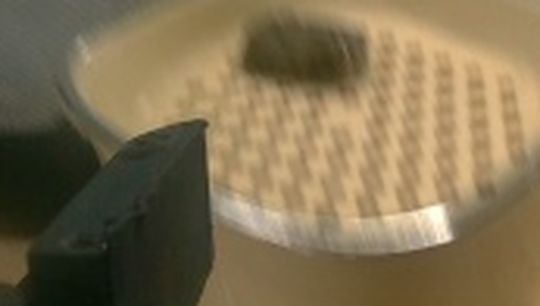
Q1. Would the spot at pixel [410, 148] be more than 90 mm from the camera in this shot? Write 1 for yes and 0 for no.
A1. 1

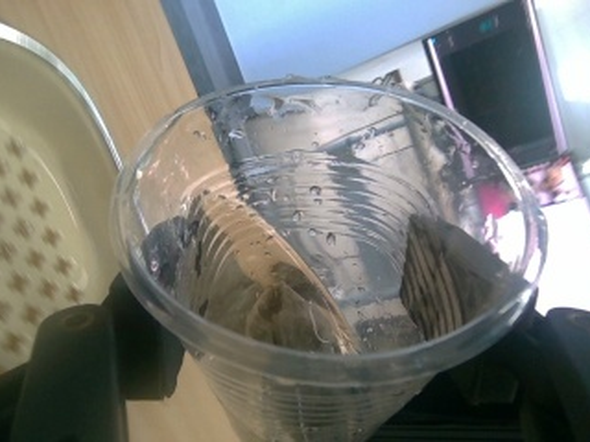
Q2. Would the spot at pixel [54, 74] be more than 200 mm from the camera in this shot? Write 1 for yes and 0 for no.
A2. 0

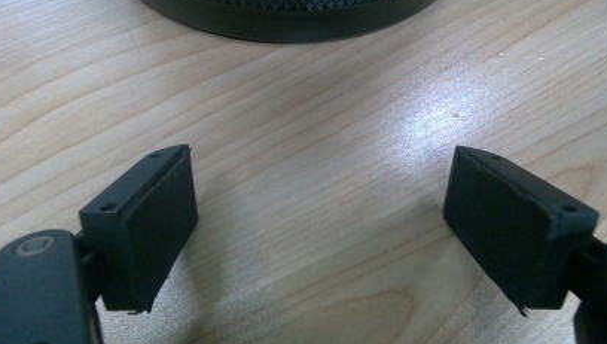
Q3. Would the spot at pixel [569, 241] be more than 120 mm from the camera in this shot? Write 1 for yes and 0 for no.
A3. 0

